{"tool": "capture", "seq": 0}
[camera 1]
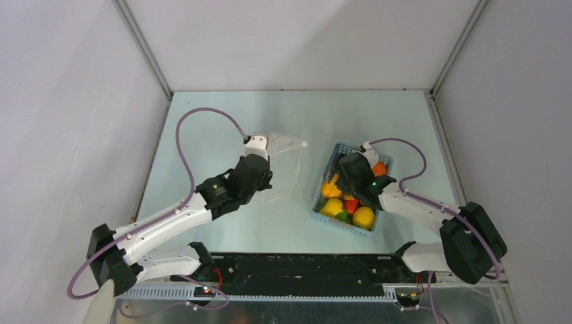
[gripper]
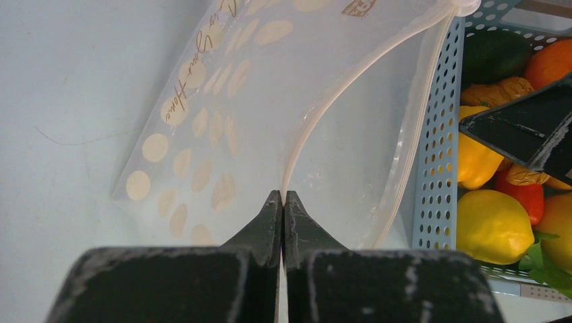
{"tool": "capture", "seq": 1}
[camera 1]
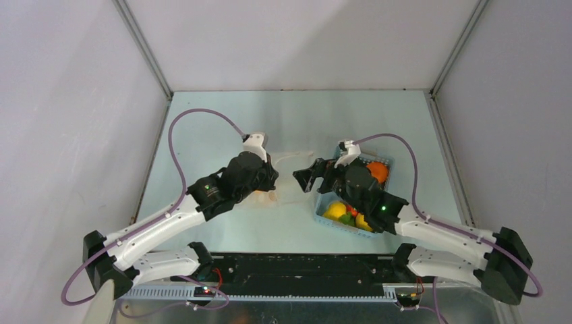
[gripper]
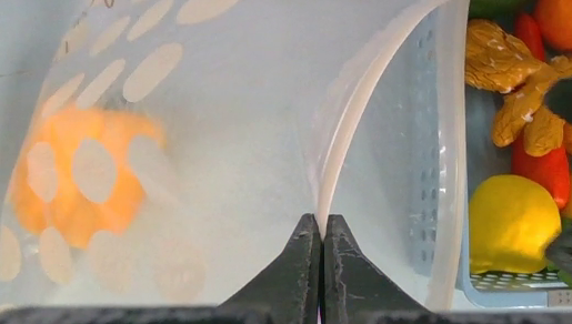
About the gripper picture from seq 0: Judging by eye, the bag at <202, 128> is 0.321 meters from the camera.
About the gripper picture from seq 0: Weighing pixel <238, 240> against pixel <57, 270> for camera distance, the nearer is pixel <238, 240>.
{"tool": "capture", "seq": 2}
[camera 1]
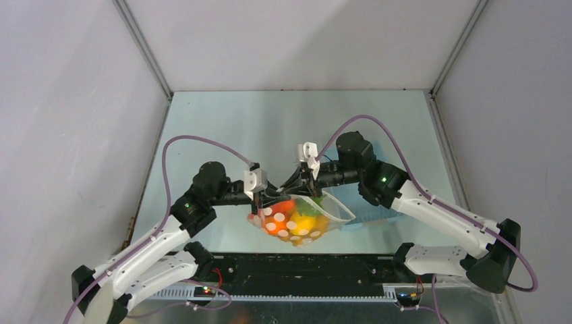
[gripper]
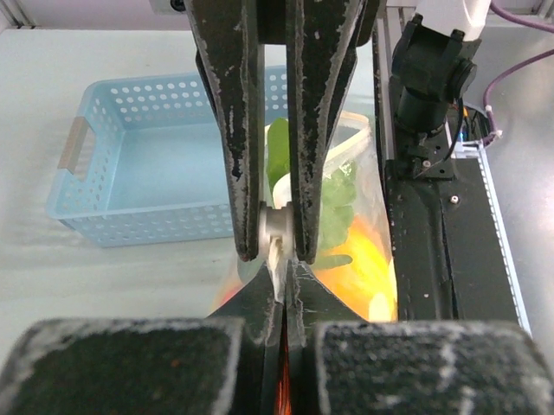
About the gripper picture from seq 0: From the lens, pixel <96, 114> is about 0.311 meters away.
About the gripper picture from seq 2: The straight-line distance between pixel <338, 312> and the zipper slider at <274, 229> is 0.028 meters.
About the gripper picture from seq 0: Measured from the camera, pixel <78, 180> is 0.299 meters away.
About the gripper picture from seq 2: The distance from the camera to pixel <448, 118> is 0.506 meters.
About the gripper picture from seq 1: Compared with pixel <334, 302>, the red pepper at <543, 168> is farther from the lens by 0.262 meters.
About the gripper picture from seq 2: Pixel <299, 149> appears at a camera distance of 0.087 meters.
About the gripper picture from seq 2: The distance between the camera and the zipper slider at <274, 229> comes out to 0.100 meters.
